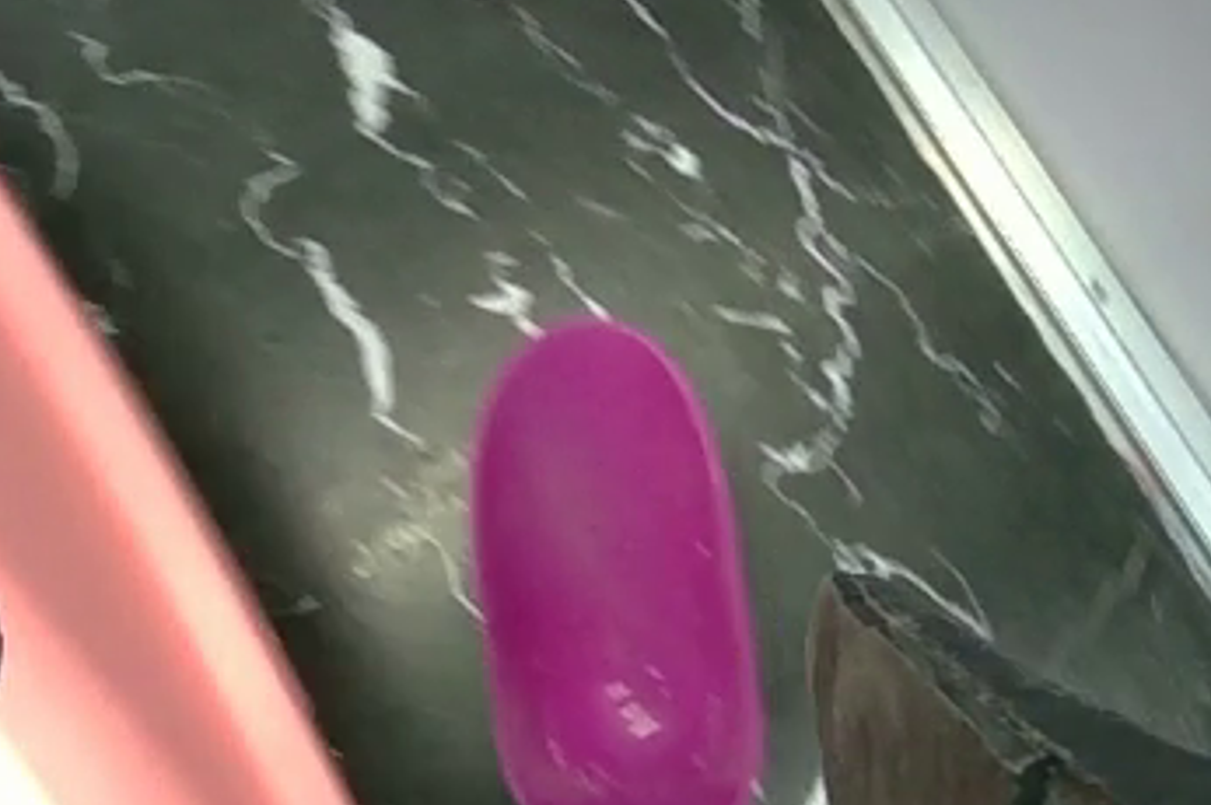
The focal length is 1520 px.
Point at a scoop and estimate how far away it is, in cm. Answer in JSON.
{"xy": [628, 719], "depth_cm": 34.1}
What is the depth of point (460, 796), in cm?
37.5
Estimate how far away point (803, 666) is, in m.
0.372
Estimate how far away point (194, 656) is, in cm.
29.0
